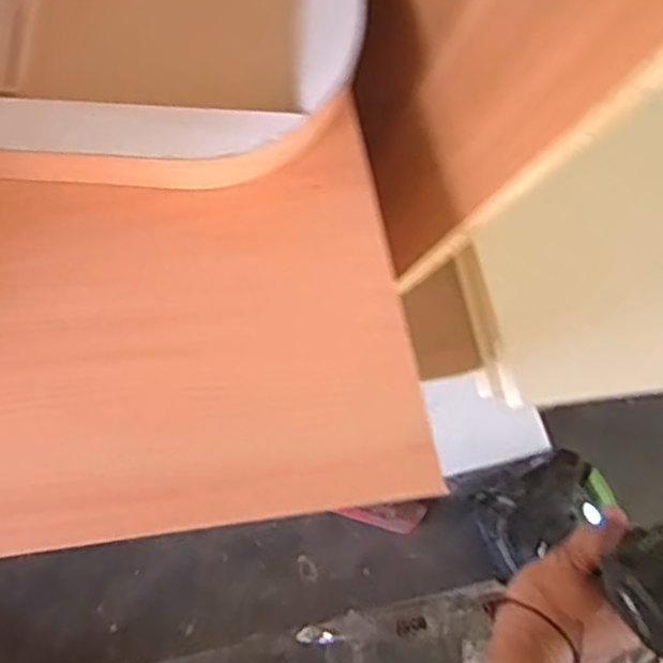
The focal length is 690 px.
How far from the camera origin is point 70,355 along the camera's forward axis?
294mm

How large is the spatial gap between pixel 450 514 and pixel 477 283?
9.80 inches

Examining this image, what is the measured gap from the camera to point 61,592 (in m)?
0.63

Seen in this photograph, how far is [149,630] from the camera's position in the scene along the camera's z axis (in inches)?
25.32

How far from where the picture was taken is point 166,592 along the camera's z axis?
65.1cm

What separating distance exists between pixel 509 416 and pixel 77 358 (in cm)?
52.2

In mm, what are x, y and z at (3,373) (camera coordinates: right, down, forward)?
(-141, 19, 286)

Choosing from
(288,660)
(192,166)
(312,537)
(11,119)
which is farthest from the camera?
(288,660)

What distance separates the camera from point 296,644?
883mm

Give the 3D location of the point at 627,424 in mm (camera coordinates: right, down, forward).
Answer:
(265, 77, 747)

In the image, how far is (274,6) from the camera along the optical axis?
346 mm

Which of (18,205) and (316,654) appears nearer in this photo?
(18,205)

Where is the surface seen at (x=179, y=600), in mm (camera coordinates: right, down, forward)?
(-140, 234, 652)

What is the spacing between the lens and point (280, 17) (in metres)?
0.35

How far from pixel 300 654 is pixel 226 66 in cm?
72.9

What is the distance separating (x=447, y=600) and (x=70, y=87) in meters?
0.79

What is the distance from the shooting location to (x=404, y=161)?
1.319ft

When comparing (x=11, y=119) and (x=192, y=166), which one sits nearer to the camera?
(x=11, y=119)

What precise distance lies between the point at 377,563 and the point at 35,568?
309 millimetres

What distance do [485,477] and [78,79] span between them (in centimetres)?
53.4

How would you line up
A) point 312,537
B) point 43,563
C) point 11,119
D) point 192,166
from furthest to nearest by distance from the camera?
point 312,537, point 43,563, point 192,166, point 11,119

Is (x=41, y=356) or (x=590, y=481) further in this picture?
(x=590, y=481)

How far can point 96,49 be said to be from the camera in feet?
1.04
